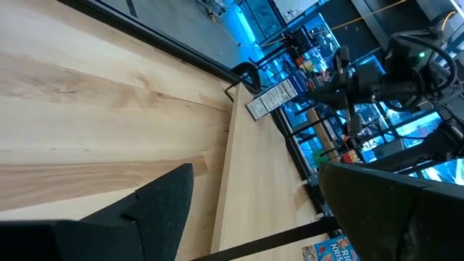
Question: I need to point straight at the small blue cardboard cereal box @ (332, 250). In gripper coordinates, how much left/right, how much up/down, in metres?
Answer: 0.167 right, 0.290 down

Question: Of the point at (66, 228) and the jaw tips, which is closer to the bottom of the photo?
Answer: the point at (66, 228)

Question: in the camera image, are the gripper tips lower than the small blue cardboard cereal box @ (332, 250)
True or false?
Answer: false

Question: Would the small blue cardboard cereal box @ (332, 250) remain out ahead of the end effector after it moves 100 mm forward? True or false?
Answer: true

